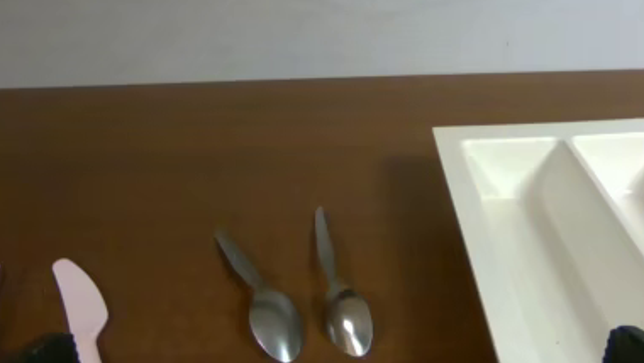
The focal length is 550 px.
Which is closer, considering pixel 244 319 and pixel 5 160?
pixel 244 319

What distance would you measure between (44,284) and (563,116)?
457mm

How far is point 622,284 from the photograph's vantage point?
0.980ft

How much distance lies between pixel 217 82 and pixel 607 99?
42.1 cm

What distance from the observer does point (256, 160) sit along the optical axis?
0.488 m

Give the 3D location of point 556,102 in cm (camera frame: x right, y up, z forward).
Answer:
(23.6, 7.9, 53.9)

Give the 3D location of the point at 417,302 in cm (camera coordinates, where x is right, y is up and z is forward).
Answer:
(5.8, -7.3, 33.3)

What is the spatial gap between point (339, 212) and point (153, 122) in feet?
0.825

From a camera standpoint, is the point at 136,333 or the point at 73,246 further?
the point at 73,246

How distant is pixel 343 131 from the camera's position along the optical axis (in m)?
0.519

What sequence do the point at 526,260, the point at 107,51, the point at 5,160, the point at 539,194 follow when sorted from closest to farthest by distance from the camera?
the point at 526,260 < the point at 539,194 < the point at 5,160 < the point at 107,51

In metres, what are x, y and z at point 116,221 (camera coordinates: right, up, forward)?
(-0.156, -0.030, 0.425)

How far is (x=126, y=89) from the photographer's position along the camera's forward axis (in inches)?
25.26

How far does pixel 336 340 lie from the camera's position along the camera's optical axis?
0.311 meters

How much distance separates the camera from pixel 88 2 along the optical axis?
1.974ft

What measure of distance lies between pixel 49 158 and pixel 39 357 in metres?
0.478

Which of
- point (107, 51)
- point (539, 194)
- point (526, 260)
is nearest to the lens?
point (526, 260)

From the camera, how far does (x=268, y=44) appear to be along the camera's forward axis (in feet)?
2.009

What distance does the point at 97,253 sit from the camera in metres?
0.396

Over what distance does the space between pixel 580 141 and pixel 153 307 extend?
0.312 metres

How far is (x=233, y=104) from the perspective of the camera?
0.586m

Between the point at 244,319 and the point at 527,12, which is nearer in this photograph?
the point at 244,319

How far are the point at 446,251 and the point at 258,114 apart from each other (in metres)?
0.270
